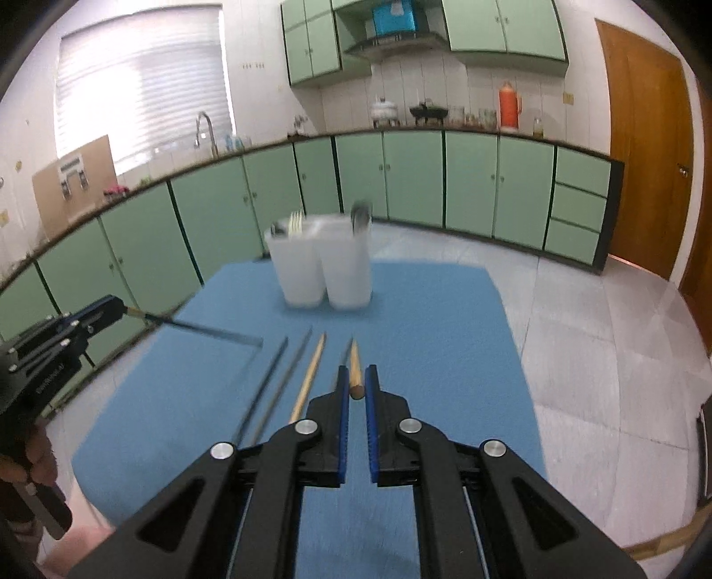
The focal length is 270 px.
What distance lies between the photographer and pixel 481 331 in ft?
1.10

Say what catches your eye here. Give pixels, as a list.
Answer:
- wooden chopstick [355, 361]

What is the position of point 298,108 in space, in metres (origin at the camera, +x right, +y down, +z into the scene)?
(-0.553, -1.862, 2.090)

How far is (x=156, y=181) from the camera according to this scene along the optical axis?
40.25 inches

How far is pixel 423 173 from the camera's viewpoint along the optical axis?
5.512ft

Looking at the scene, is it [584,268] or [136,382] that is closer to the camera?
[136,382]

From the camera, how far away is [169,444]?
22.6cm

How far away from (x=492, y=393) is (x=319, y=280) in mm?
282

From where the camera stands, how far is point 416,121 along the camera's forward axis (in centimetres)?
171.1

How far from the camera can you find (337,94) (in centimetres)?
214.6

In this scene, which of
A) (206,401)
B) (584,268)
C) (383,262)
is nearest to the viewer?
(206,401)

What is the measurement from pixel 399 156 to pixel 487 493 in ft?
6.55

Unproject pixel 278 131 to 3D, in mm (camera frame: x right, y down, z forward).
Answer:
(-694, -1542, 2032)

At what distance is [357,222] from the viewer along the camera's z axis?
0.36 metres

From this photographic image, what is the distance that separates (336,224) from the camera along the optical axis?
1.269 ft

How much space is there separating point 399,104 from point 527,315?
79.63 inches

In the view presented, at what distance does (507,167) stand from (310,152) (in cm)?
137.6

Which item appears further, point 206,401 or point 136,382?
point 136,382
